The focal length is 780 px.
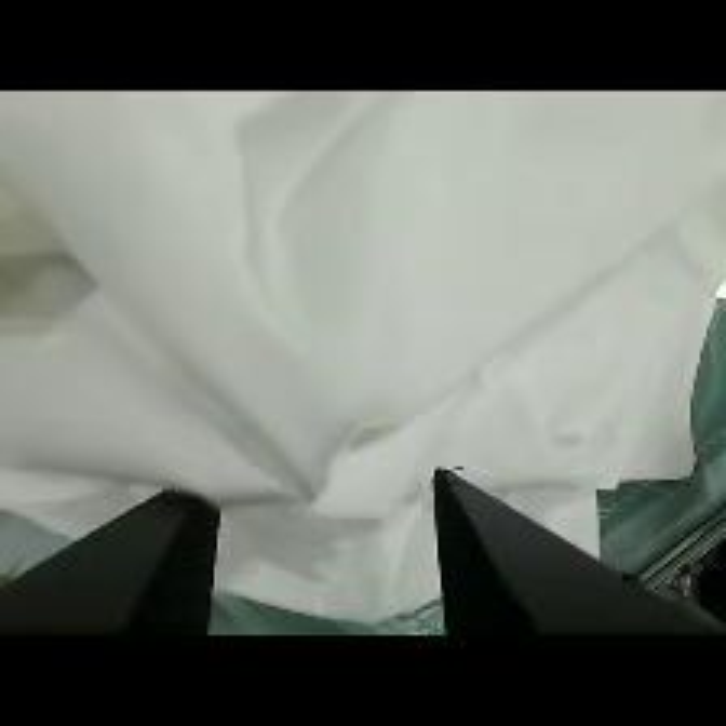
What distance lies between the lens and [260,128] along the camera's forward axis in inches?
9.96

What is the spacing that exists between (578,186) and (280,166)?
181 mm

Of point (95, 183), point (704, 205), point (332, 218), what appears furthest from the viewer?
point (704, 205)

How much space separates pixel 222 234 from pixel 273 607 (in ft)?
0.521

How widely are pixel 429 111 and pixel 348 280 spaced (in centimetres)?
7.4

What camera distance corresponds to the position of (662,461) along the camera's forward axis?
20.87 inches

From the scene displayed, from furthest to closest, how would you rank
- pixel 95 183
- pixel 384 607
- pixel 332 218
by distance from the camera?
pixel 384 607 → pixel 332 218 → pixel 95 183

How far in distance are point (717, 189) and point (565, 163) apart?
162 mm

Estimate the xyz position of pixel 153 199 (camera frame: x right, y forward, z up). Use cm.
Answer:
(-5.6, 23.5, 5.3)

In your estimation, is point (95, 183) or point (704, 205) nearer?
point (95, 183)

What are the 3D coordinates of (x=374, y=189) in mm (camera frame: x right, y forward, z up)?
(13, 292, 70)

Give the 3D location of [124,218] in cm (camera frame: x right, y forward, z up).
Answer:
(-6.4, 23.2, 4.7)

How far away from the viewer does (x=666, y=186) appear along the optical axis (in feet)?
1.413

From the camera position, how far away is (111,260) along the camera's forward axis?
234 mm

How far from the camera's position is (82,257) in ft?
0.749

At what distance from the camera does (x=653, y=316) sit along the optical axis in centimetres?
46.5

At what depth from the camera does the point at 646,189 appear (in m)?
0.418

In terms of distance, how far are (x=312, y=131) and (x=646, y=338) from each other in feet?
0.933

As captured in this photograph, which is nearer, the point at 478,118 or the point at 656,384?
the point at 478,118

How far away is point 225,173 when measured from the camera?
0.248 metres

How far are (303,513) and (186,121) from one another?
0.160 m

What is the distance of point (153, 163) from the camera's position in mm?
232

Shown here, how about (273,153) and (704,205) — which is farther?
(704,205)
